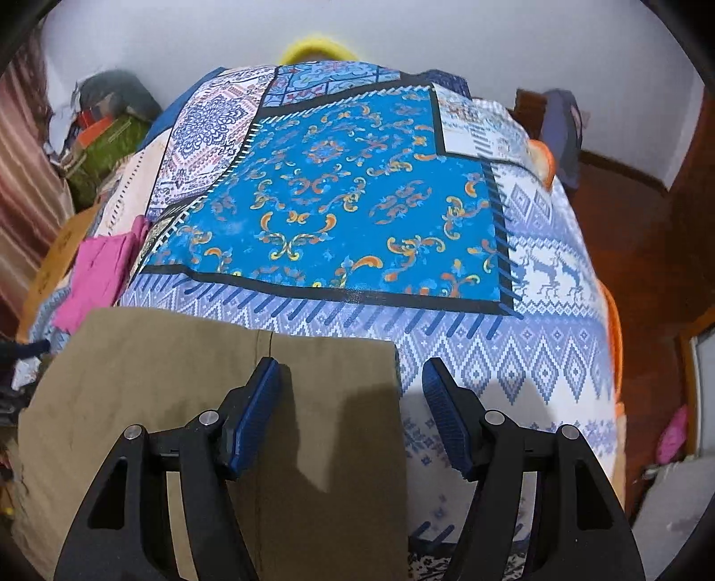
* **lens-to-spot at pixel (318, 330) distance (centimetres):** 13.4
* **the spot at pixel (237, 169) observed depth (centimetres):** 25.9
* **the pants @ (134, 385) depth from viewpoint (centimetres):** 9.8
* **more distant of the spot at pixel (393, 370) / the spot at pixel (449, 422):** spot at pixel (393, 370)
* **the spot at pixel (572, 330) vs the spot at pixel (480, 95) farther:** spot at pixel (480, 95)
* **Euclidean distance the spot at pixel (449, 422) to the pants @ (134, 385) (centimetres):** 13.7
